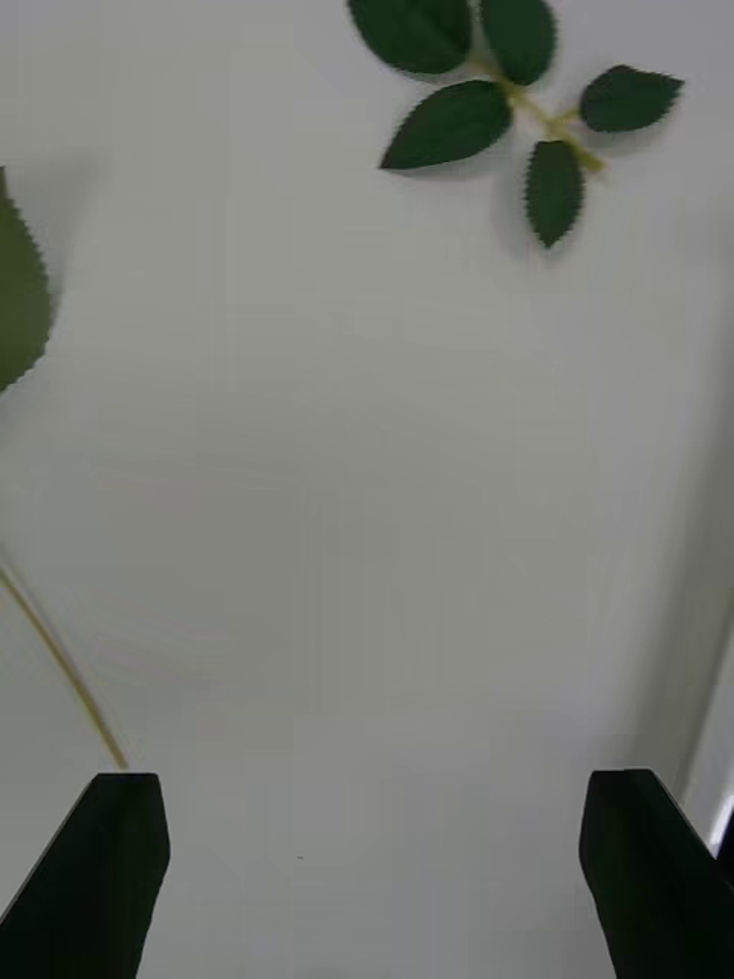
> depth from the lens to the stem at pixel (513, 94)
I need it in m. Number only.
0.256
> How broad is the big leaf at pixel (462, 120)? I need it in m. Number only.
0.027
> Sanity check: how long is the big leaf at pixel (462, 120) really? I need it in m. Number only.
0.050
